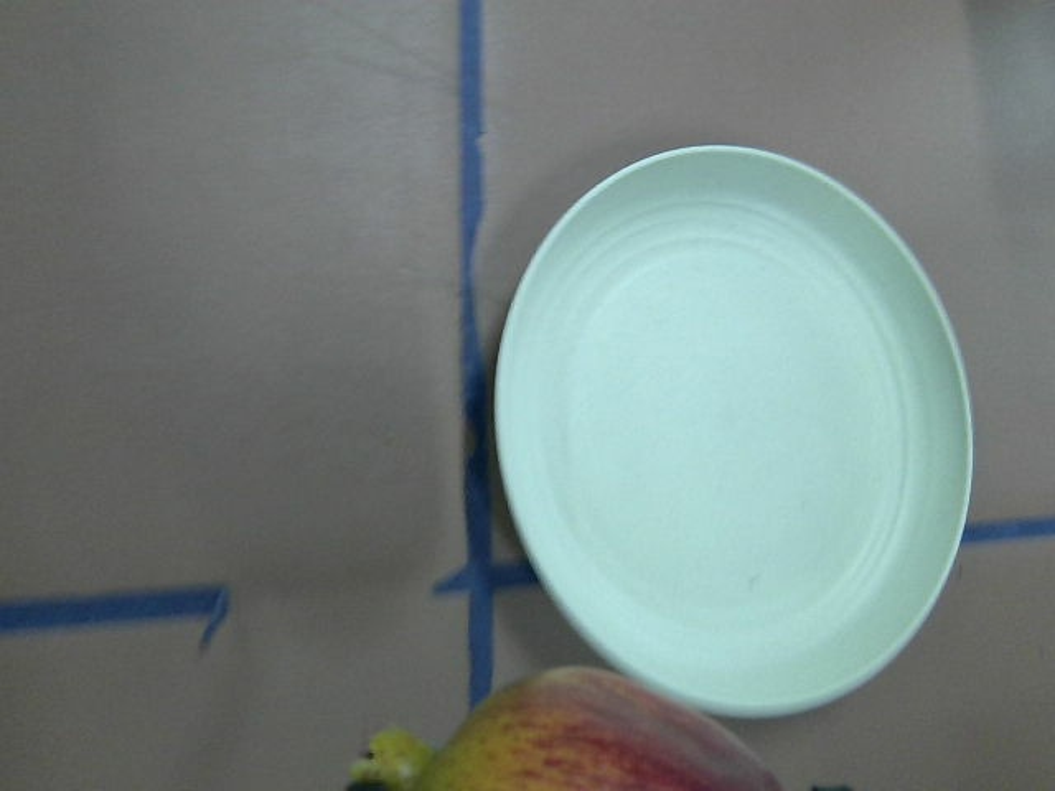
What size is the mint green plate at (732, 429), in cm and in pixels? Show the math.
True size ≈ 23.0 cm
Edges: (734, 147), (734, 716)
Apparent size = 716 − 147 = 569 px
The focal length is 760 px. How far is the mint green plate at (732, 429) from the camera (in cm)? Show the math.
Depth = focal length × true size / apparent size = 760 × 23.0 / 569 = 30.7 cm
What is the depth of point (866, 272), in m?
0.358
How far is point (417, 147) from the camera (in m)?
0.311
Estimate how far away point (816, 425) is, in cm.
34.9
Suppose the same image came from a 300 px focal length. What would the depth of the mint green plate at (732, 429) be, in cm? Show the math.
Depth = focal length × true size / apparent size = 300 × 23.0 / 569 = 12.1 cm
